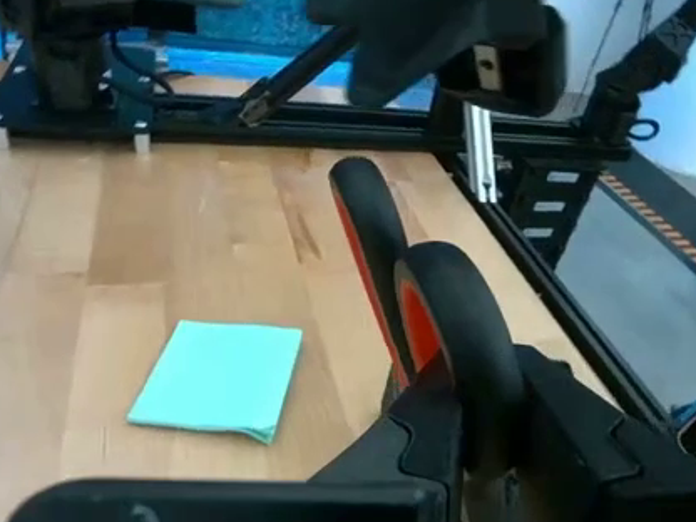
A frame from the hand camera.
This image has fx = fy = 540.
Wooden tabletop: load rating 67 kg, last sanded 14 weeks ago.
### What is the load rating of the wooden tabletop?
67 kg

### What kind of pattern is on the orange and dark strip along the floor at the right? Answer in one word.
Striped

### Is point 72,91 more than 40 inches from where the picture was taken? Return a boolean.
false

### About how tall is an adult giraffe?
An adult giraffe is usually about 4.3 to 5.5 metres tall.

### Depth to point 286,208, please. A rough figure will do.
approximately 19 inches

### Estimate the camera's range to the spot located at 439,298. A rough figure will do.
approximately 3 inches

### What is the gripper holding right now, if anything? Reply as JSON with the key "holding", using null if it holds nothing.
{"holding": null}

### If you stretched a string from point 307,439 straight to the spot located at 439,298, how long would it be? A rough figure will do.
approximately 9 inches

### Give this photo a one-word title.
Workbench

